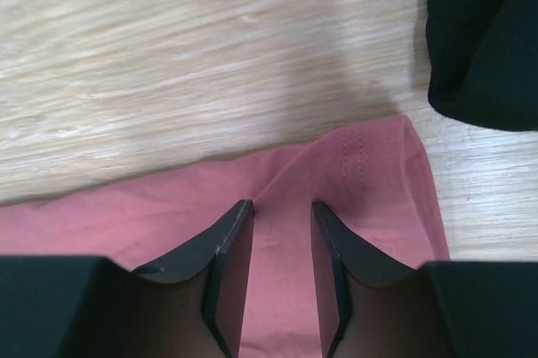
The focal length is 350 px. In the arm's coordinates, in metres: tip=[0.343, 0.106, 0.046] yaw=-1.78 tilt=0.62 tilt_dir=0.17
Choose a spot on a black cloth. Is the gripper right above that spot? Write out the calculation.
Black cloth: at (514, 67)
Going straight down, the gripper lands at: (290, 194)
Offset right in the image: about 0.076 m
Offset up in the image: about 0.059 m
Image right, in the arm's axes = (cos(yaw), sin(yaw)) = (cos(-1.78), sin(-1.78)) = (-0.208, -0.978)
Image up, in the arm's axes = (-sin(yaw), cos(yaw)) = (0.978, -0.208)
Move = offset right * image right + offset up * image up = 0.076 * (-0.208, -0.978) + 0.059 * (0.978, -0.208) = (0.042, -0.087) m
New position = tip + move = (0.343, 0.106) + (0.042, -0.087) = (0.385, 0.019) m
Distance to move = sqrt(0.042^2 + (-0.087)^2) = 0.097 m
Lined up (within 0.02 m)? 0.097 >= 0.02, so no
